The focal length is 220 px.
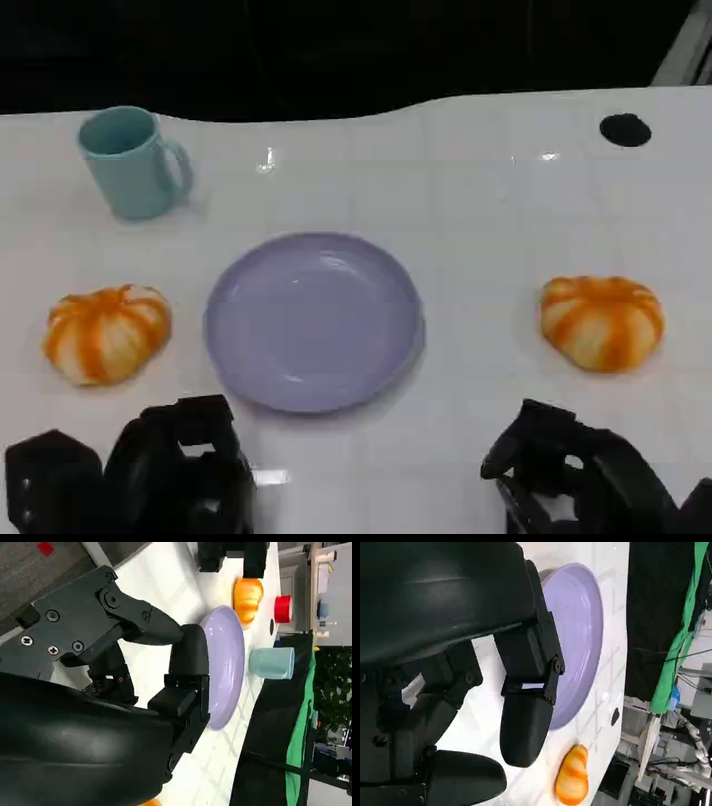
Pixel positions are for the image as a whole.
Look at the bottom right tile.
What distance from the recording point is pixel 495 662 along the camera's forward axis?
21.4 cm

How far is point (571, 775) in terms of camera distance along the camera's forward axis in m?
0.401

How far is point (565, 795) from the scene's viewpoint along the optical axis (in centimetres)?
40.0

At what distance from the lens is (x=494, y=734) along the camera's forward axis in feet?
0.781

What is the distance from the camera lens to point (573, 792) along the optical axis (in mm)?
397

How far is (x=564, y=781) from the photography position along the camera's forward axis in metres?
0.400
